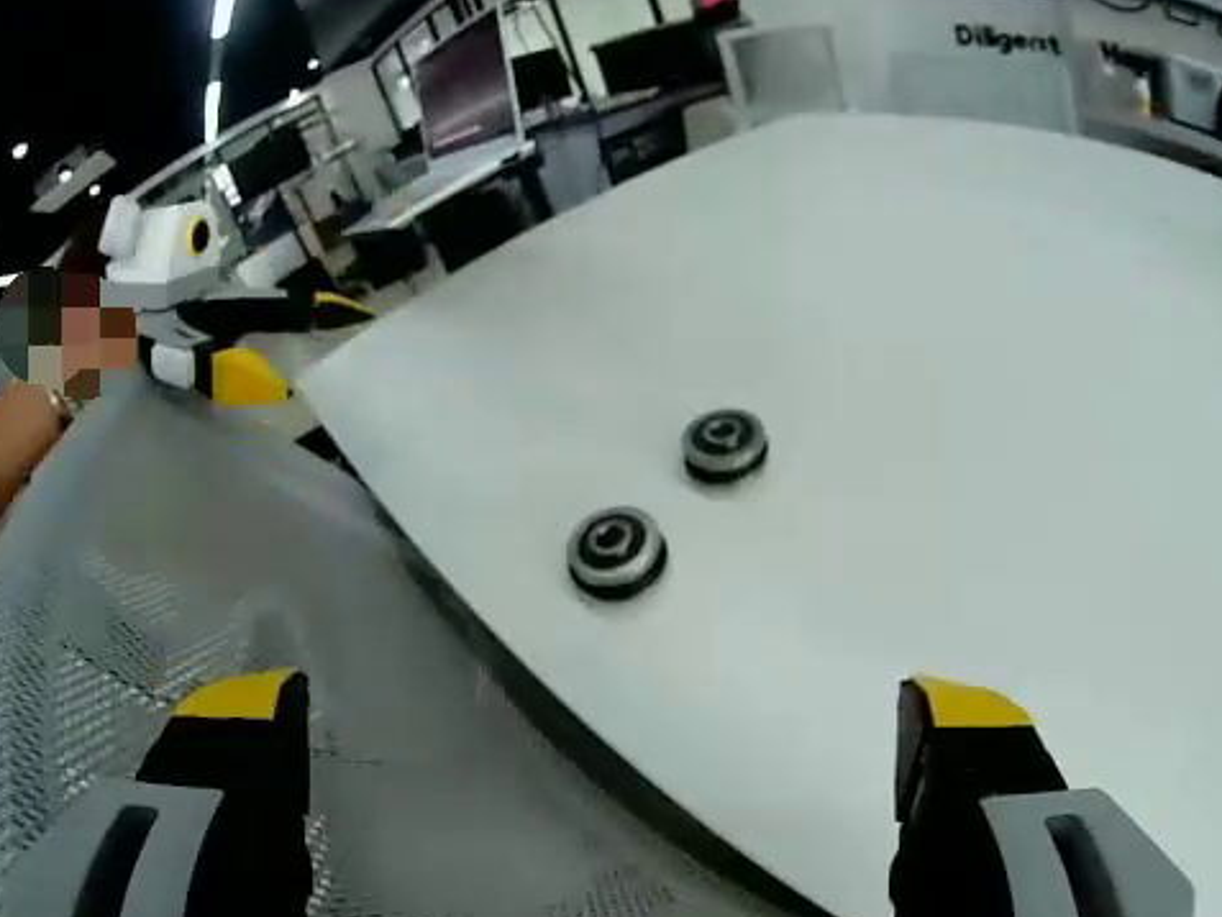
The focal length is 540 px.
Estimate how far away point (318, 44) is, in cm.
75.2
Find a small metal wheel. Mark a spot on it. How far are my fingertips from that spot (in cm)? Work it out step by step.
Where the fingertips would meet: at (619, 665), depth ≈ 12.5 cm
Small metal wheel: at (616, 546), depth ≈ 23.2 cm
Forward = object depth - fingertip depth = 23.2 - 12.5 = 10.7 cm
Right of the fingertips ≈ 0.2 cm
Down from the fingertips ≈ -0.6 cm
Straight-line distance = √(forward² + right² + down²) = √(10.7² + 0.2² + (-0.6)²) = 10.7 cm
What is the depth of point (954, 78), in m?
0.88
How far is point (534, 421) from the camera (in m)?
0.35
